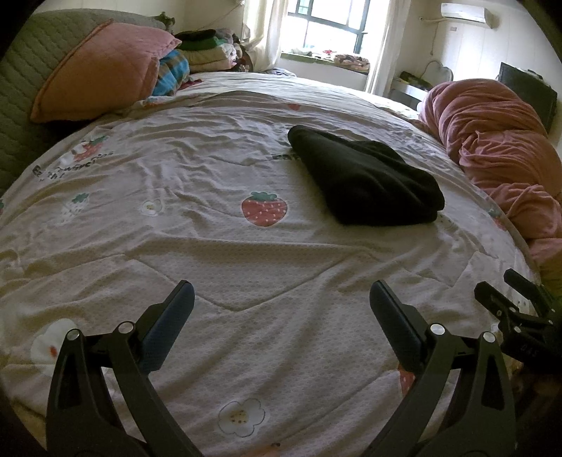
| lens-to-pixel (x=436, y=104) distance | 26in. |
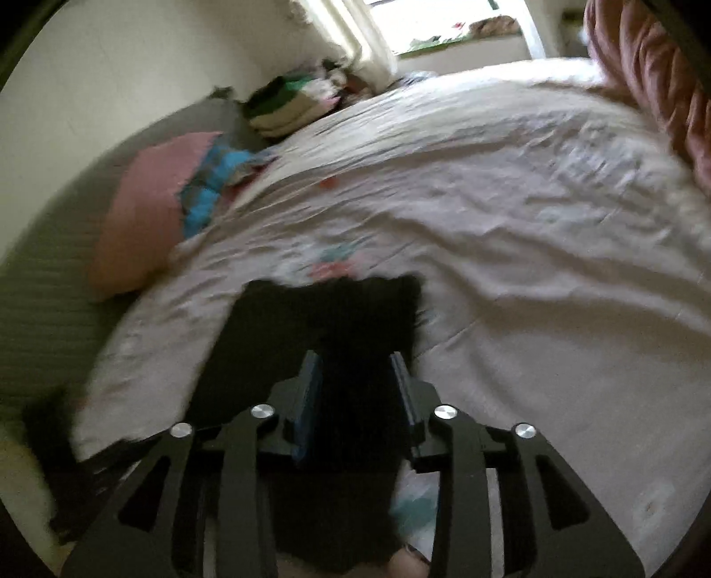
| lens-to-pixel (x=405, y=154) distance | 16in. |
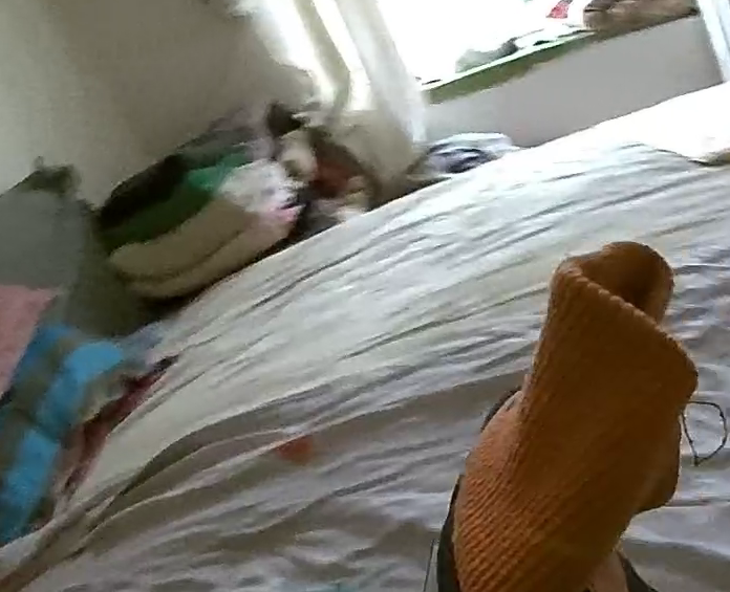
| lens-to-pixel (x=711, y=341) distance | 18in. |
